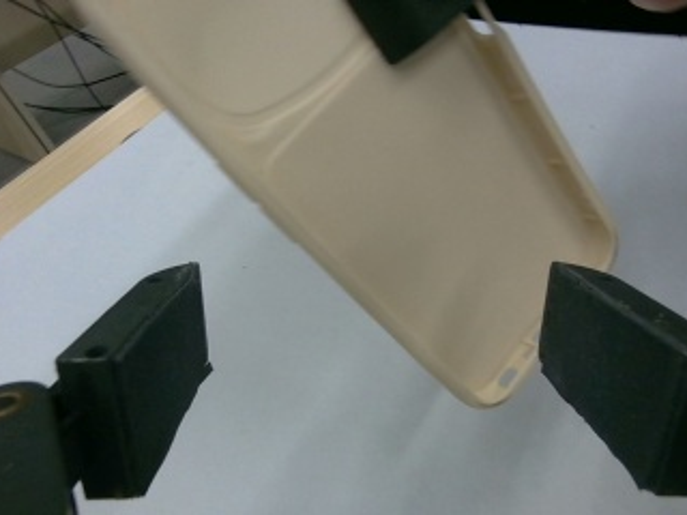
What is the depth value of the spot at pixel x=685, y=273? (in inches)
9.5 inches
What is the depth value of the spot at pixel x=1, y=355? (in inches)
10.4 inches
What is the depth value of the spot at pixel x=91, y=340? (in inches)
2.7 inches
What is the depth value of the spot at pixel x=333, y=46? (in inches)
4.9 inches
What is the depth value of the spot at pixel x=26, y=389? (in inches)
2.5 inches
What is the depth value of the spot at pixel x=166, y=316? (in inches)
3.1 inches
I'd like the distance from the camera to the spot at pixel x=222, y=453. (in inches)
8.3 inches
